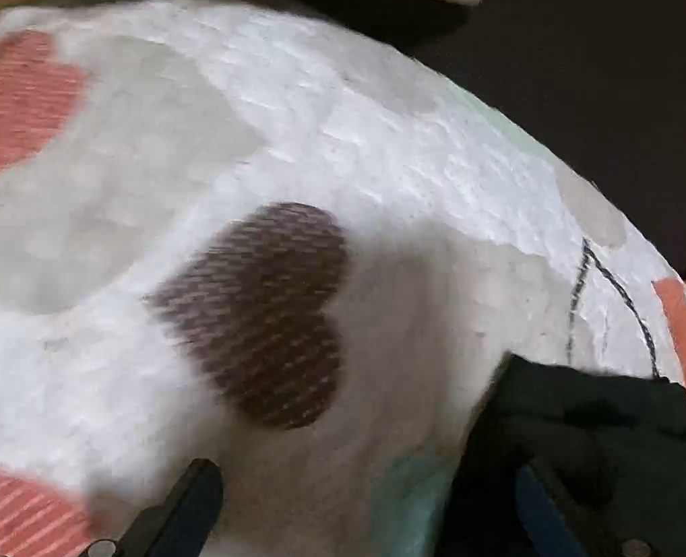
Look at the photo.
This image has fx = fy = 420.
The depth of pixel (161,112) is 6 inches.
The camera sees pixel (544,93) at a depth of 10 inches.
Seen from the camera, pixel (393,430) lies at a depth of 5 inches.
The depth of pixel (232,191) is 6 inches.
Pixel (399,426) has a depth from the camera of 6 inches.
